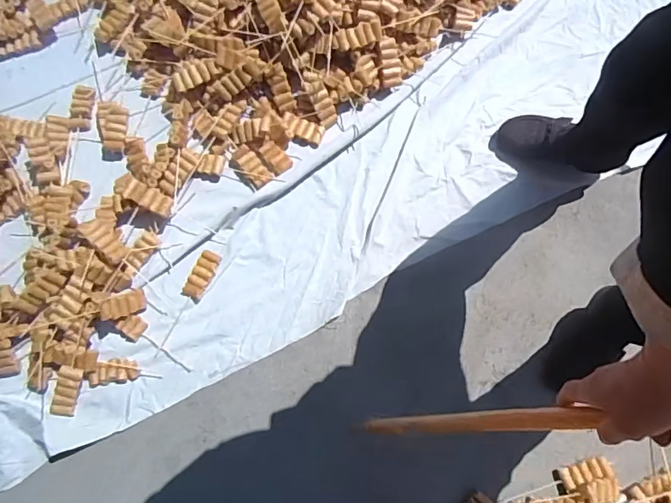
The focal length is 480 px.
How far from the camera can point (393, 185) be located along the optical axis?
3.313 feet

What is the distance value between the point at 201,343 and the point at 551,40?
1012mm

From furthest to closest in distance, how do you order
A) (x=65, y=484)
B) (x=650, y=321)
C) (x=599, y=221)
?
(x=599, y=221) > (x=65, y=484) > (x=650, y=321)

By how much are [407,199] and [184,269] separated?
47.7 centimetres

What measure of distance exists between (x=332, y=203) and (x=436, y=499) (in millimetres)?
594

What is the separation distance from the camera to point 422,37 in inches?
40.74

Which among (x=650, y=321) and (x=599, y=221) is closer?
(x=650, y=321)

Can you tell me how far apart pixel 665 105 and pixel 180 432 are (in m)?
0.94

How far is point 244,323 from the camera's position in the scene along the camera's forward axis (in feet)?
3.13

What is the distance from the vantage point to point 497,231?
39.31 inches

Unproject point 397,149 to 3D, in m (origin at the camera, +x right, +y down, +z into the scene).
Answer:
(0.132, -0.216, 1.026)

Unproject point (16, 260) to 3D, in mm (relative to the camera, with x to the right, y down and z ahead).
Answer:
(-637, 17, 967)

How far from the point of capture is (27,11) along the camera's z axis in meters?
1.05

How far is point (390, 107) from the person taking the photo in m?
1.04

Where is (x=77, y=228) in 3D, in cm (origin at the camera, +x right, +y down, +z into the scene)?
(-48.1, -4.3, 90.3)

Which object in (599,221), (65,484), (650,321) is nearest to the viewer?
(650,321)

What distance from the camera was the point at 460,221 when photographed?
99.6 centimetres

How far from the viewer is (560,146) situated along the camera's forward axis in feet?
3.12

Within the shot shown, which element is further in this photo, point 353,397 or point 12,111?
point 12,111

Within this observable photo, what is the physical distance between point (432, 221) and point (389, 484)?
51.3 centimetres

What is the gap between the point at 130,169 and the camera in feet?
3.25

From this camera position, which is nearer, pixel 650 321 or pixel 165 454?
pixel 650 321

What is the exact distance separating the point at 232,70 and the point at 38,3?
46.8 centimetres
